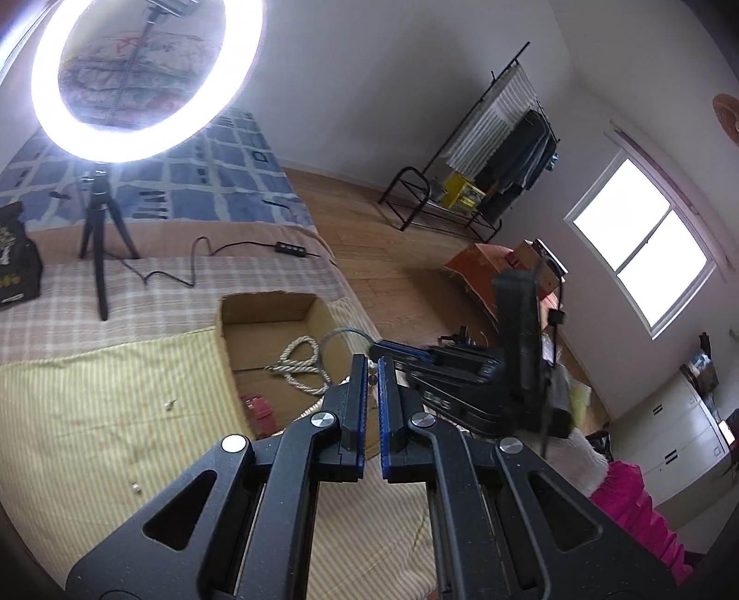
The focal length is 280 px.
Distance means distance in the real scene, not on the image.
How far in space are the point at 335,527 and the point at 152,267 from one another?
1.542ft

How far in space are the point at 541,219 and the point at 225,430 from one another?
333.2 centimetres

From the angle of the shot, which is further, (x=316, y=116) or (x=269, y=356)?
(x=316, y=116)

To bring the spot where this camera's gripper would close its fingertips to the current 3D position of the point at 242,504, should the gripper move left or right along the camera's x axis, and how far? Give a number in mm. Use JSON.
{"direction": "left", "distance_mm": 30}

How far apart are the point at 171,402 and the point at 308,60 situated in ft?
5.306

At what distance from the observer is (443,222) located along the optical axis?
102.83 inches

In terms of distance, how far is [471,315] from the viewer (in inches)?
63.79

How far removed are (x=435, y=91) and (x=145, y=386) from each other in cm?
220.2

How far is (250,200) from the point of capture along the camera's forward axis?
26.27 inches

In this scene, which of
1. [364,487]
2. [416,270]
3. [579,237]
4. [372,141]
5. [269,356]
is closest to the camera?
[364,487]

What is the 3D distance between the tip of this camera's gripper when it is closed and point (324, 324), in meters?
0.320

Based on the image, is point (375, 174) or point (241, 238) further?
point (375, 174)

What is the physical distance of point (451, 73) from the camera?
60.46 inches

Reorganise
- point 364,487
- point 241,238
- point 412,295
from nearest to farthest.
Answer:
point 364,487 < point 241,238 < point 412,295

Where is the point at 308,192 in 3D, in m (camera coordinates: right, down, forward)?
(-0.362, -0.579, 1.573)

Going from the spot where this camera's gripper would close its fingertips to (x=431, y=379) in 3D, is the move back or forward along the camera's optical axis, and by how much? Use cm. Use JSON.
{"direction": "forward", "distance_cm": 6.2}

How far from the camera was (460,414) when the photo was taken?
0.533 feet

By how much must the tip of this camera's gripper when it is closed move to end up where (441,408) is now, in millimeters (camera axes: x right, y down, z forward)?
(47, 42, 40)

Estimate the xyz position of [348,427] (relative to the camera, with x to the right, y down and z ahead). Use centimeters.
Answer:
(-0.6, 3.8, 7.4)

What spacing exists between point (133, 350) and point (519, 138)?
2437 mm

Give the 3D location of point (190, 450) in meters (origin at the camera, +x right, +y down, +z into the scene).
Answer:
(-0.208, 0.184, 0.242)

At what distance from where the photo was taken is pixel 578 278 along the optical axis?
251.8cm

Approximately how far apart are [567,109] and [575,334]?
2.605 meters

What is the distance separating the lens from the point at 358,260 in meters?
1.359

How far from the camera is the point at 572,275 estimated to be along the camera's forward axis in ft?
8.414

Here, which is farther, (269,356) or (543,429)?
(269,356)

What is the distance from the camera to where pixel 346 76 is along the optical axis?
1305 mm
